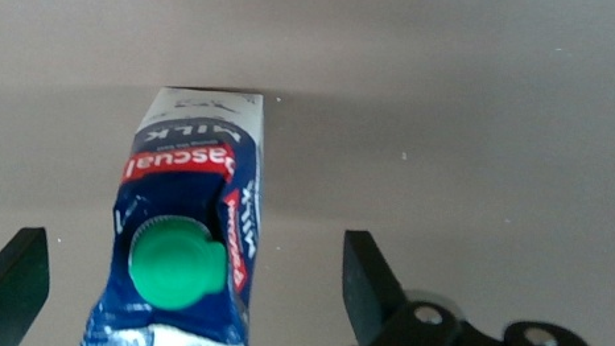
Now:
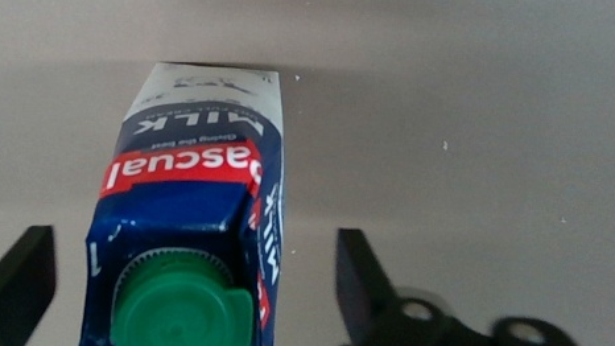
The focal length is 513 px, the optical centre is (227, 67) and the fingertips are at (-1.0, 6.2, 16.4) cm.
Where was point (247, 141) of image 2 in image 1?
[225, 145]
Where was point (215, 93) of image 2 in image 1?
[206, 111]
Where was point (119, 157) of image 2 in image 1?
[134, 156]
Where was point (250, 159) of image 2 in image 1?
[225, 156]
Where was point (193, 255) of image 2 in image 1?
[185, 220]
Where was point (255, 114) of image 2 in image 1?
[235, 127]
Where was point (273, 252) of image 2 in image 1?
[251, 234]
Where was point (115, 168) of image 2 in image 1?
[131, 163]
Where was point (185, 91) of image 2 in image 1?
[183, 110]
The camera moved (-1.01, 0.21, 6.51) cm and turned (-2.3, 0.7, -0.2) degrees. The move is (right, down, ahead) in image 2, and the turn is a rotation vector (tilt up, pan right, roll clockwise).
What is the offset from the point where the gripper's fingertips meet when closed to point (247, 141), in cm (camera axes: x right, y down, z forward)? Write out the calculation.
Match in image 1: (225, 145)
Lens distortion: small
Corrected for the turn = (225, 145) rotated by (2.3, -0.7, 0.2) degrees = (219, 124)
Shift in x = 219 − 247 = -28 px
Pixels from centre = 219 − 227 = -8 px
Depth = (focal length × move right − pixels from centre × move ahead) / shift = (513 × (-1.01) − (-8) × 6.51) / (-28) = (-518.13 − (-52.08)) / (-28) = -466.05 / (-28) = 16.6 cm
Right of the camera = (x − centre x) × depth / focal length = (247 − 227) × 16.6 / 513 = 0.6 cm
Down from the camera = (y − centre y) × depth / focal length = (141 − 67) × 16.6 / 513 = 2.4 cm
Offset = (right, down, depth) − fingertips = (0.6, 2.4, 16.6) − (-1.0, 6.2, 16.4) = (1.6, -3.8, 0.2) cm
Between the fingers? no
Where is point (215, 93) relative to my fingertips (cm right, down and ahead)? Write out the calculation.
Match in image 1: (206, 111)
Lens distortion: small, but there's too little parallax to triangulate reliably
Depth ≈ 22.2 cm
Right of the camera = (x − centre x) × depth / focal length = (215 − 227) × 22.2 / 513 = -0.5 cm
Down from the camera = (y − centre y) × depth / focal length = (93 − 67) × 22.2 / 513 = 1.1 cm
Offset = (right, down, depth) − fingertips = (-0.5, 1.1, 22.2) − (-1.0, 6.2, 16.4) = (0.5, -5.1, 5.8) cm
Between the fingers? no
